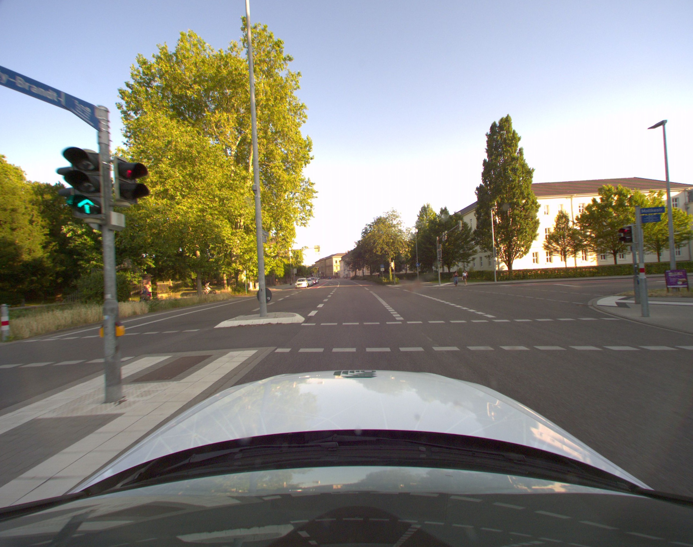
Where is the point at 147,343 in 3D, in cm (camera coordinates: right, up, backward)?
(-542, -189, -690)

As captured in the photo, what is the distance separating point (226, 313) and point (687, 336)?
1497 cm

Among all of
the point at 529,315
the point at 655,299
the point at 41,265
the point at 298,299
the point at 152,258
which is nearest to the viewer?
the point at 529,315

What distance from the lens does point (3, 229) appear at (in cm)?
2141

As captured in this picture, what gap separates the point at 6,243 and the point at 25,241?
160 centimetres

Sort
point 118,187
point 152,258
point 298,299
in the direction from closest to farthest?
point 118,187 < point 298,299 < point 152,258

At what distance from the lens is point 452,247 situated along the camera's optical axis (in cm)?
3691

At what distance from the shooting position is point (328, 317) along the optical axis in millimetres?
9475

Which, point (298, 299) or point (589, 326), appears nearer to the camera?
point (589, 326)

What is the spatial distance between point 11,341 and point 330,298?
44.4 ft

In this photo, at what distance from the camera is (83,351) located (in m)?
6.39

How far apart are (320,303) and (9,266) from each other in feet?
102

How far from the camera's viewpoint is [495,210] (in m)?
36.1

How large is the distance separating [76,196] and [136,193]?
668 mm

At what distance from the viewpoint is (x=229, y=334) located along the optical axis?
24.2ft

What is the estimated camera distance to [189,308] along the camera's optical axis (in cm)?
1694

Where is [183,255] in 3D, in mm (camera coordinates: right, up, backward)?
(-30895, 2937, -47601)

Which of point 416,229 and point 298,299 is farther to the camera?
point 416,229

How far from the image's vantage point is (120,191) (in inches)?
133

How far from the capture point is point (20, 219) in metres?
22.1

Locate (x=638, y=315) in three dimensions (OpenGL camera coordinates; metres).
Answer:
(9.32, -1.40, -8.42)

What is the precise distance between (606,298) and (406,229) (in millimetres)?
23645

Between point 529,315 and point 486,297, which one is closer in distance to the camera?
point 529,315
